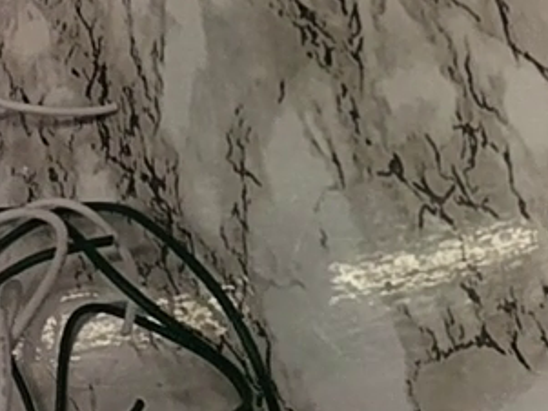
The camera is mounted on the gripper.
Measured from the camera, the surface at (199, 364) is 12.6cm away.
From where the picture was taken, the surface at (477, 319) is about 12.6cm away.
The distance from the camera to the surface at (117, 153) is 13.3cm.
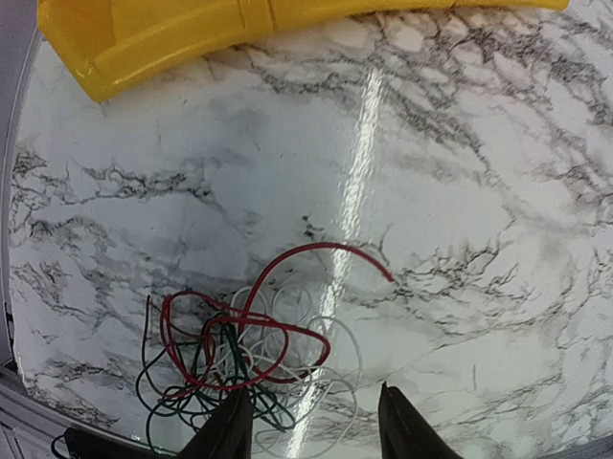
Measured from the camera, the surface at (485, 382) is 23.4cm away.
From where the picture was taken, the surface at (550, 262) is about 22.2cm away.
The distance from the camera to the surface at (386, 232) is 20.9cm.
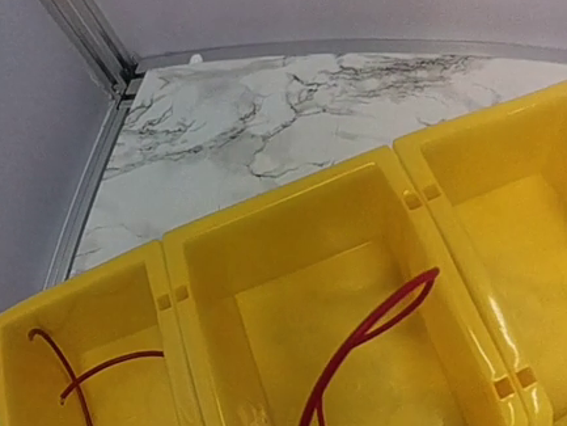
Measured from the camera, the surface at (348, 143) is 31.0cm away.
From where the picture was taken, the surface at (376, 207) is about 23.2cm away.
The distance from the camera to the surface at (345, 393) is 22.8cm.
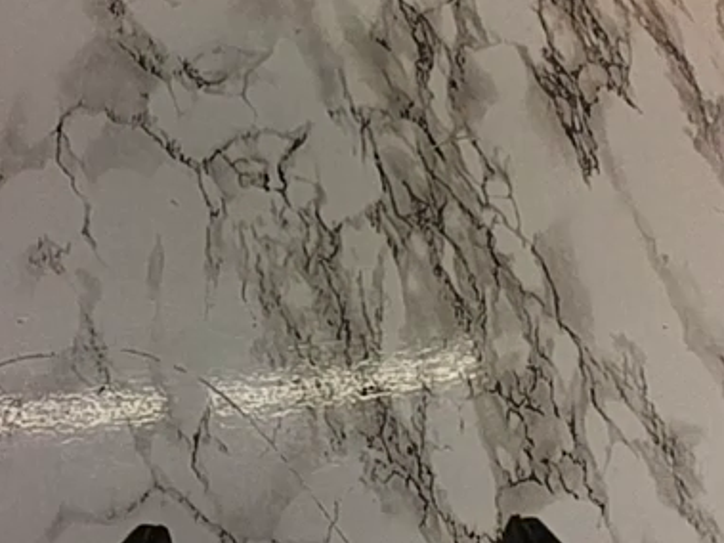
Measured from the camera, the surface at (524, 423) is 26.4cm away.
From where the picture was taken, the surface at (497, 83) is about 29.2cm away.
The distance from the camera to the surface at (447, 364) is 26.0cm.
